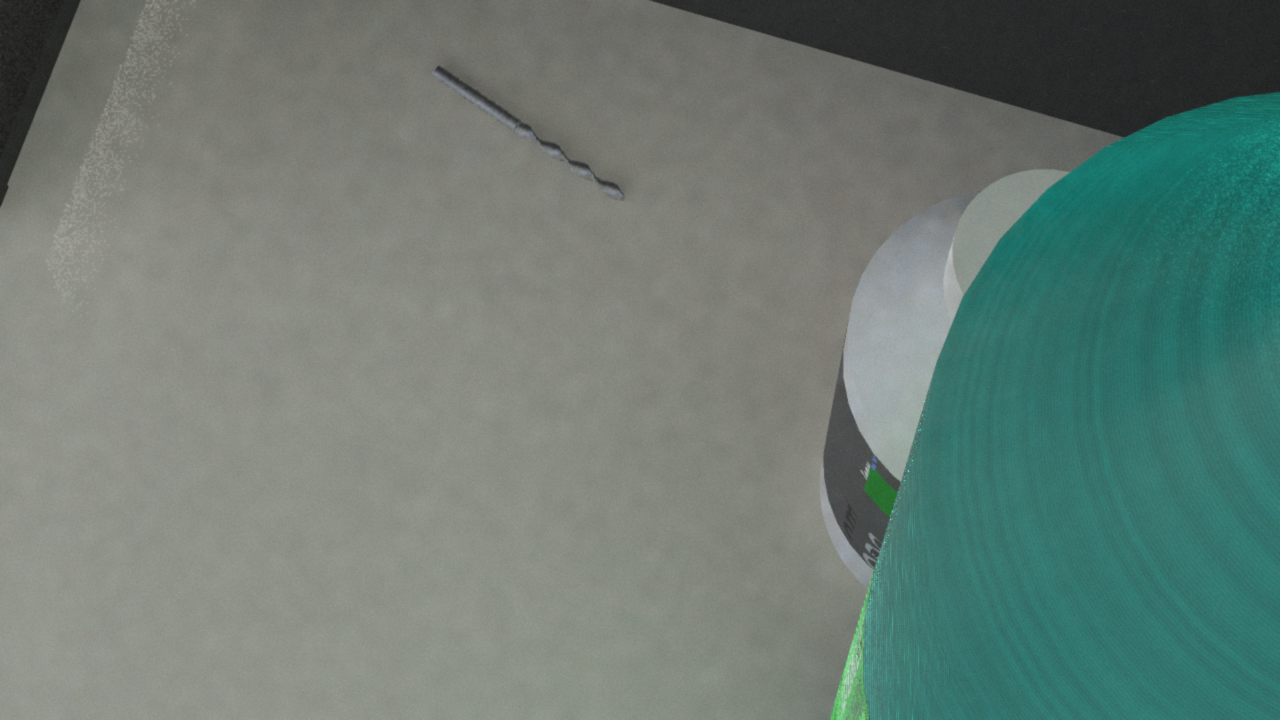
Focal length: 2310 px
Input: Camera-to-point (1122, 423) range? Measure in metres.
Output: about 0.203 m
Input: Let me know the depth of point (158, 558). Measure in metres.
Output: about 0.470 m
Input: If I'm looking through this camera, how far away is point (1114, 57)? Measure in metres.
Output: about 0.471 m
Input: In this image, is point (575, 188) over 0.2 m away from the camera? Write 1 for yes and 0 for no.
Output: 1
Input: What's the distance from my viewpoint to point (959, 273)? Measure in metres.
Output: about 0.359 m
